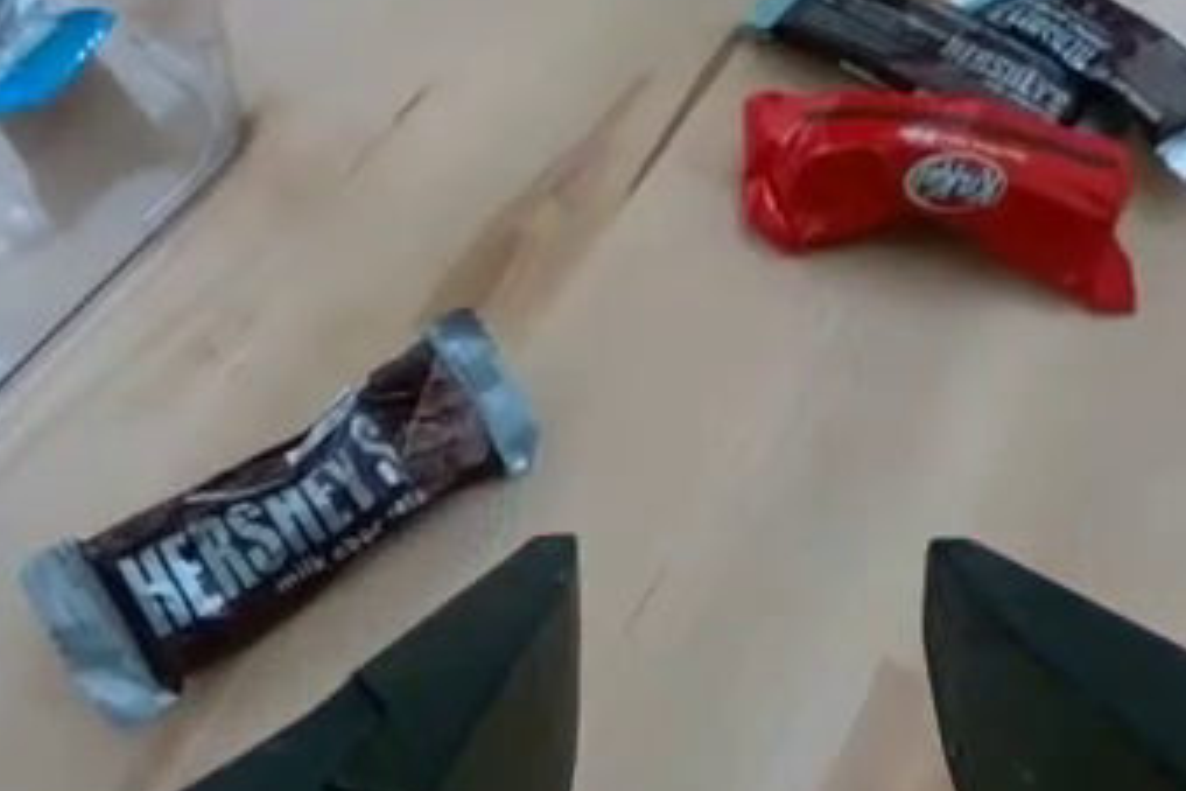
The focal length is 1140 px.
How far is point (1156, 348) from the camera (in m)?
0.229
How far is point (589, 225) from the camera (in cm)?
24.0
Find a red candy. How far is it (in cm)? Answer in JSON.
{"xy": [872, 162], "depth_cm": 22.6}
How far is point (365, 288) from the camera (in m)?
0.230
